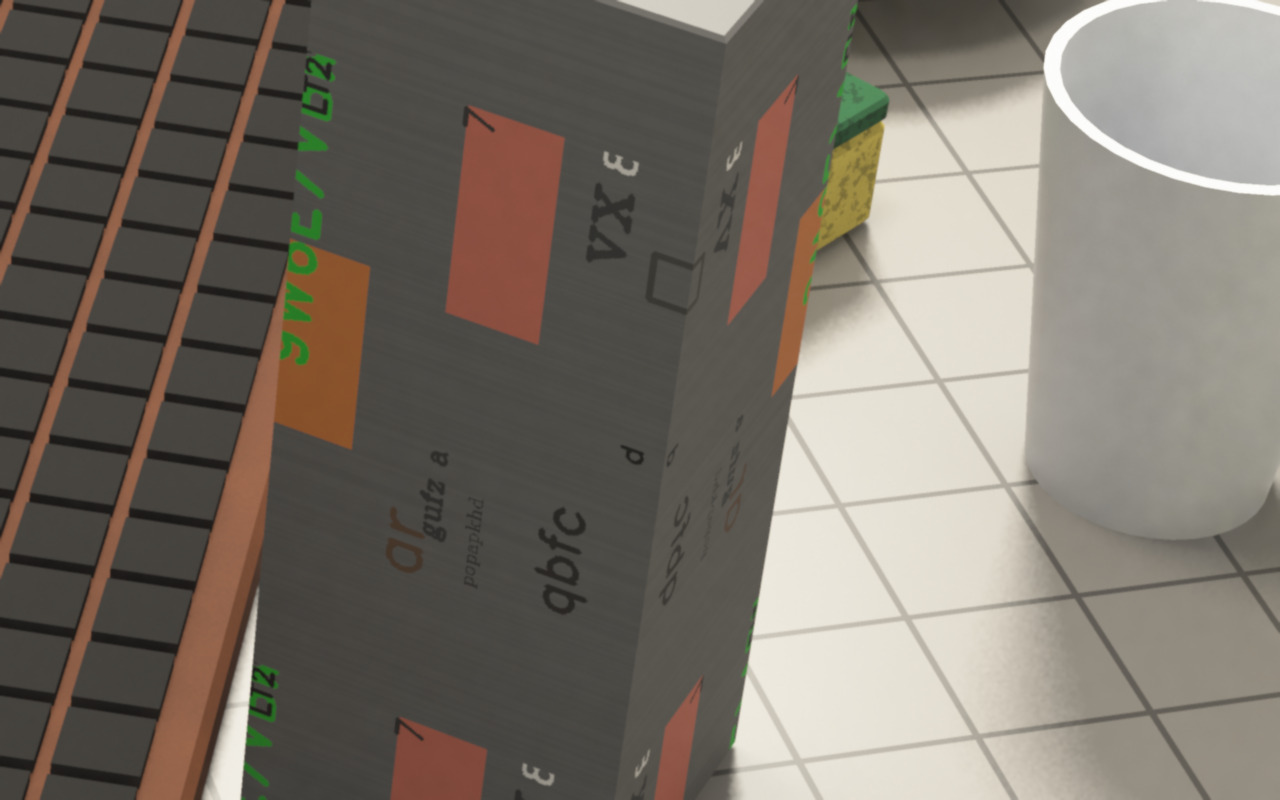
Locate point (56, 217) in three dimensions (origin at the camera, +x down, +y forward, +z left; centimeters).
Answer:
(-3.7, 100.0, 11.9)

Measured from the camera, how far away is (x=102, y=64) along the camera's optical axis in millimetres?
1049

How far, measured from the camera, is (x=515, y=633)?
0.835 m

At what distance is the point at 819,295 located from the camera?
1.040m

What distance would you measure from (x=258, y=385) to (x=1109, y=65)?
181 millimetres

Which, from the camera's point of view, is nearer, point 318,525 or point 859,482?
point 318,525

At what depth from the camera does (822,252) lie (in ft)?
3.456

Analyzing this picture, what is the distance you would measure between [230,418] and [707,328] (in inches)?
6.97

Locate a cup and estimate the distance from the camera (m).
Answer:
(1158, 267), 0.938 m

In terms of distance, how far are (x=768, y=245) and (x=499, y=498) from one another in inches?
2.43

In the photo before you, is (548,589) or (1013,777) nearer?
(548,589)

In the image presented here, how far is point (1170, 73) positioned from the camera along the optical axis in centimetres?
98.5

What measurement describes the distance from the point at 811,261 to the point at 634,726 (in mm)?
86

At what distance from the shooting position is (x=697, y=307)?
79.0 centimetres

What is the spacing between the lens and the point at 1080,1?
45.34 inches

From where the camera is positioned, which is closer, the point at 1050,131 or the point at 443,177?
the point at 443,177

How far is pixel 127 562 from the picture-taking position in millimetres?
912

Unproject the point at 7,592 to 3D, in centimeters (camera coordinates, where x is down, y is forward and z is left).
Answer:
(3.5, 90.1, 11.6)
